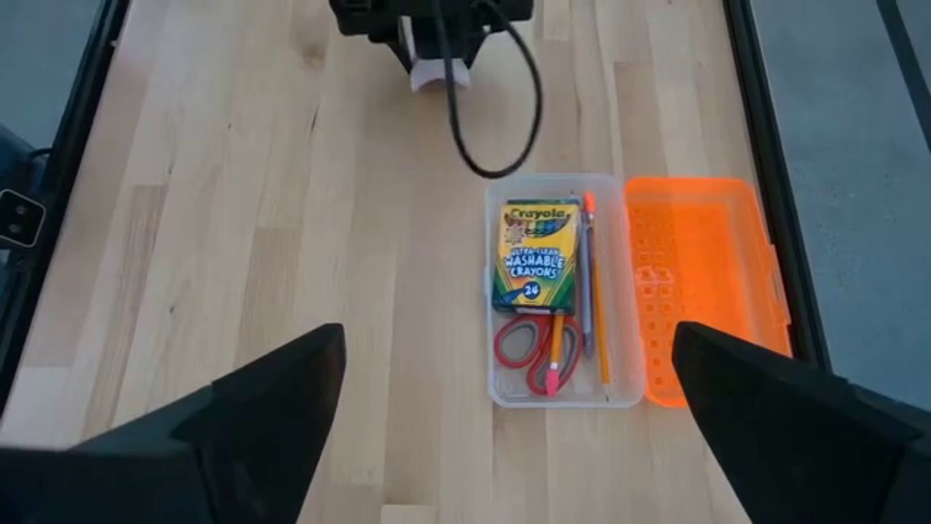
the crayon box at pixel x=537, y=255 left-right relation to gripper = right
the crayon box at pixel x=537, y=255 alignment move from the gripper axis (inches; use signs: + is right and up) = [2.2, -3.4]
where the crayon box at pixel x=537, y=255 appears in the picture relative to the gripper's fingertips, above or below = above
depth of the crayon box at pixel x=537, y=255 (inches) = 16.6
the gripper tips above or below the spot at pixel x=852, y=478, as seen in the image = above
